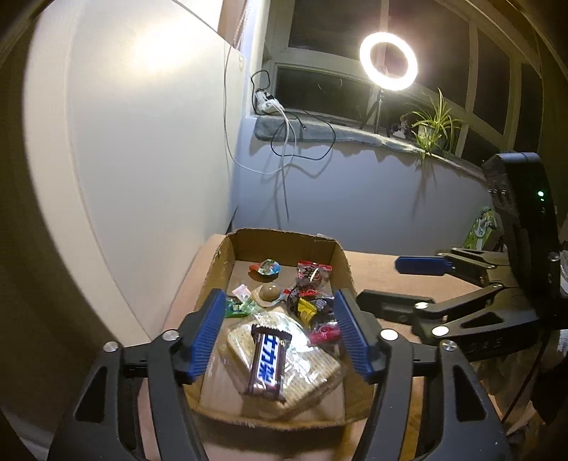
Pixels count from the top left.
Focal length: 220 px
Find which of the green packet located at [236, 307] and the brown chocolate bar located at [266, 362] lies farther from the camera. Use a full sentence. Answer: Of the two, the green packet located at [236, 307] and the brown chocolate bar located at [266, 362], the farther is the green packet.
Can you tell how far the round brown sweet located at [268, 293] is from the camera? Use a full sentence. Answer: The round brown sweet located at [268, 293] lies at roughly 11.0 inches from the camera.
What is the distance between the camera and the white panel located at [142, 142]? Use a full sentence. Answer: The depth of the white panel located at [142, 142] is 6.8 inches.
What's the range from the camera to the potted plant located at [435, 124]? Use a full sentence. Answer: The distance from the camera to the potted plant located at [435, 124] is 24.0 inches.
How much more depth does the point at [239, 103] have than the point at [160, 206]? Use a full sentence. Answer: From the viewpoint, the point at [239, 103] is farther than the point at [160, 206] by approximately 12.3 inches.
How far away from the viewer does the cardboard box located at [284, 245] sit? Use a full sentence. Answer: The distance from the camera to the cardboard box located at [284, 245] is 13.3 inches.
Can you estimate how far the small jelly cup located at [270, 268] is from the round brown sweet located at [268, 293]? Use a full sentence. Answer: The actual distance between the round brown sweet located at [268, 293] and the small jelly cup located at [270, 268] is close to 1.7 inches.
the depth at the small jelly cup located at [270, 268]? Use a full sentence. Answer: Seen from the camera, the small jelly cup located at [270, 268] lies at a depth of 12.3 inches.
